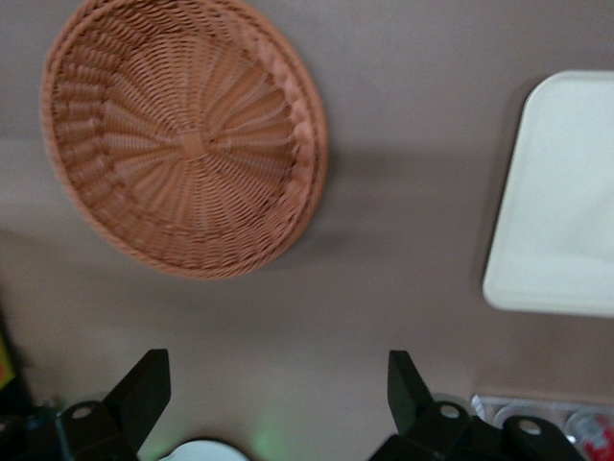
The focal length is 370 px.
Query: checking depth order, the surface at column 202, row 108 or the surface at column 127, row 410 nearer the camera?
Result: surface at column 127, row 410
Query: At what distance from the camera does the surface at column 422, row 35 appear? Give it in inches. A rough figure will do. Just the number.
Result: 14
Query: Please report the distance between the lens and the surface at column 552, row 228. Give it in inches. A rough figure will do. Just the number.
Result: 17
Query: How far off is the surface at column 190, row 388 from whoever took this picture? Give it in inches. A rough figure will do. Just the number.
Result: 23
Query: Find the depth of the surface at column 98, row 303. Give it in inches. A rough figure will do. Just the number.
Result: 21
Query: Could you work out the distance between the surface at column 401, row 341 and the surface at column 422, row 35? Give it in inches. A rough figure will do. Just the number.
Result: 14
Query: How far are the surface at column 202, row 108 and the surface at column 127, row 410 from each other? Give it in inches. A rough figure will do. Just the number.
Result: 13
